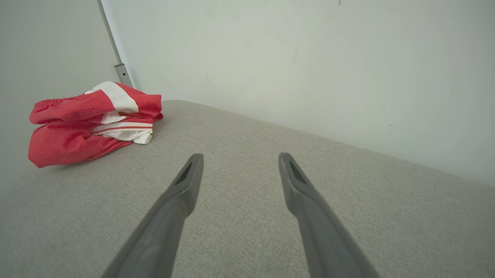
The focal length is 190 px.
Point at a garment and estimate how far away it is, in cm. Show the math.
Location: (95, 122)
Edge pixels: (84, 93), (103, 155)
Span in pixels = sqrt((103 - 84)^2 + (155 - 93)^2) = 65 px
Actual span ≈ 11.4 cm
Depth = focal length * actual span / span in pixels = 190 * 11.4 / 65 = 33.3 cm
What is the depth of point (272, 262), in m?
0.19
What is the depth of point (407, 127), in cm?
41.3
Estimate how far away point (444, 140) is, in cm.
38.6
